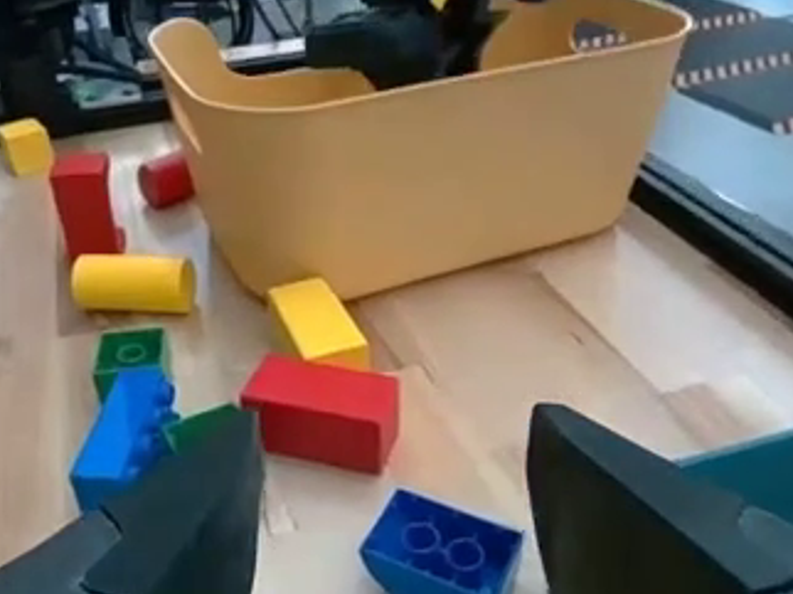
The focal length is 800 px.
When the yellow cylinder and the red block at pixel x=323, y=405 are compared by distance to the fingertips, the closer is the red block.
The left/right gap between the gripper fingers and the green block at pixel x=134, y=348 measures 9.6 centimeters to the left.
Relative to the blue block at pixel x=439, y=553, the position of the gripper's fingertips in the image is higher.
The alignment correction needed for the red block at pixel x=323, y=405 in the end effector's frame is 0.8 centimeters to the left and 9.3 centimeters down.
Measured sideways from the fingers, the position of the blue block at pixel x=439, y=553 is 3.2 centimeters to the right.
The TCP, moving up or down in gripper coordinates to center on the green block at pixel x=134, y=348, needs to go 9.3 centimeters down.
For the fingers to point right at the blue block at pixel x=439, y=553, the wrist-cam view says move down.
